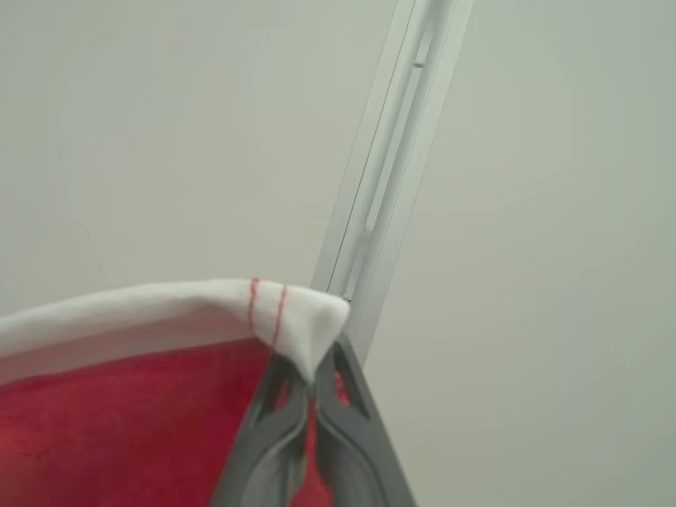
**Could you check if the surface at (637, 59) is closer to the camera than 0.8 m?**
Yes

**Depth to the surface at (356, 275), please. Answer in a sentence.**
The z-distance from the camera to the surface at (356, 275) is 0.515 m.

**Would you say the surface at (312, 177) or the surface at (635, 395) is farther from the camera? Answer in a sentence.**
Between the surface at (312, 177) and the surface at (635, 395), the one lying at greater depth is the surface at (312, 177).

**Tell me the distance between the surface at (637, 59) and the garment stand pale wall panels at (616, 201). Answer in a sentence.**
From the surface at (637, 59) to the garment stand pale wall panels at (616, 201) it is 0.145 m.

**What's the distance from my viewpoint to the garment stand pale wall panels at (616, 201)? Answer in a sentence.**
From the lens, the garment stand pale wall panels at (616, 201) is about 0.488 m away.

**What depth does the camera see the surface at (450, 246) at? Answer in a sentence.**
The image puts the surface at (450, 246) at a depth of 0.506 m.

**depth of the surface at (564, 133)
Answer in a sentence.**
In this image, the depth of the surface at (564, 133) is roughly 0.509 m.

